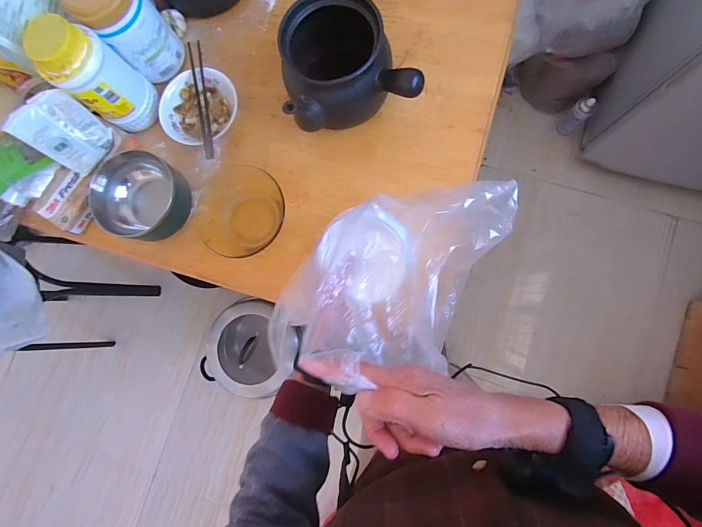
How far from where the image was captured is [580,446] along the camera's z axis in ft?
0.807

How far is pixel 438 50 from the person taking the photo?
0.675 m

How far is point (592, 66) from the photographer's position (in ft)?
3.887

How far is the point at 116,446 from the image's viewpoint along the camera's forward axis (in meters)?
1.429

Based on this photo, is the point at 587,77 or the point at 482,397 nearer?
the point at 482,397

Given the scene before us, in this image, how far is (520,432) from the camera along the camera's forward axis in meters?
0.247

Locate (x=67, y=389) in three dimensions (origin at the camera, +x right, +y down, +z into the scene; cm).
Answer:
(-124.1, 55.1, 149.8)

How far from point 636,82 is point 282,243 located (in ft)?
4.382

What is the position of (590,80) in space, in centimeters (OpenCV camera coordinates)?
(85.5, -65.1, 122.0)

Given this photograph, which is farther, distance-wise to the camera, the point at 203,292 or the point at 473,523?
the point at 203,292

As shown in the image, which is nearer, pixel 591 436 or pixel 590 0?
pixel 591 436

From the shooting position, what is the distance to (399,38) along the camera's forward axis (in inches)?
27.25

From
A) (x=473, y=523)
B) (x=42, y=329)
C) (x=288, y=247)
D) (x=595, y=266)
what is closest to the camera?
(x=473, y=523)

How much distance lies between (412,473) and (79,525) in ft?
6.006

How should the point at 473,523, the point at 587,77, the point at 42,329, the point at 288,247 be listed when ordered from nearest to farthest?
the point at 473,523 < the point at 288,247 < the point at 42,329 < the point at 587,77

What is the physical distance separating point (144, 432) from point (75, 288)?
2.275 feet

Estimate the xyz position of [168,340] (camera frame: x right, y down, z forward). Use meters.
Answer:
(-0.794, 0.333, 1.489)

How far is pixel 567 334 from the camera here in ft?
4.408

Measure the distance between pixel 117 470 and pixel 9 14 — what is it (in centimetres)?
158.5

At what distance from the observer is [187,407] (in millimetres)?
1431

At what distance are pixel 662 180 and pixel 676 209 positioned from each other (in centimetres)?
13.0

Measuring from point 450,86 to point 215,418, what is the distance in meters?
1.483

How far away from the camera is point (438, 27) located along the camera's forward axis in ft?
2.258
